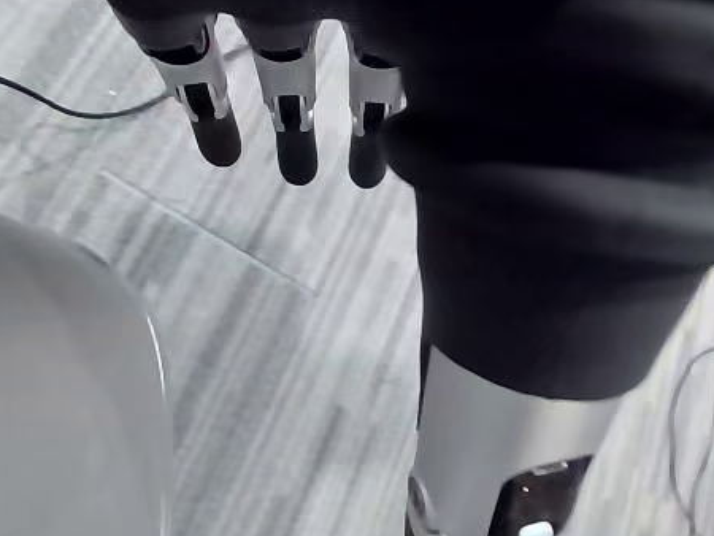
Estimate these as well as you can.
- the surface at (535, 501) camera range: 9.8 centimeters
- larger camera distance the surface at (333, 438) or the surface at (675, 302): the surface at (333, 438)
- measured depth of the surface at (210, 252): 63.2 centimeters
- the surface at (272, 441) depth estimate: 66.9 centimeters
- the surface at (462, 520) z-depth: 10.6 centimeters
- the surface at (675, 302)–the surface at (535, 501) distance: 5.6 centimeters
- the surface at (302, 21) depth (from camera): 7.6 centimeters
